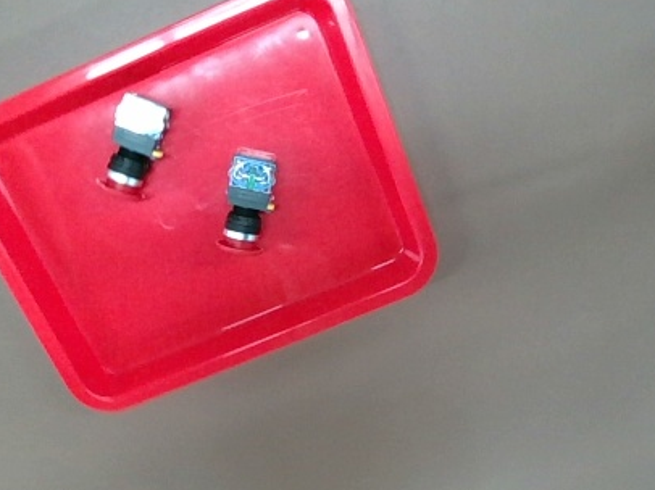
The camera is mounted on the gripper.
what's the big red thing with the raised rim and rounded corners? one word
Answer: tray
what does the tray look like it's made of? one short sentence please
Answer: it looks like it's made of shiny plastic.
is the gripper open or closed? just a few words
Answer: can't tell, gripper not visible
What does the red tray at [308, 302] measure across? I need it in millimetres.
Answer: 333 mm
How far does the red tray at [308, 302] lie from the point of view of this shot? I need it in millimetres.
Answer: 542 mm
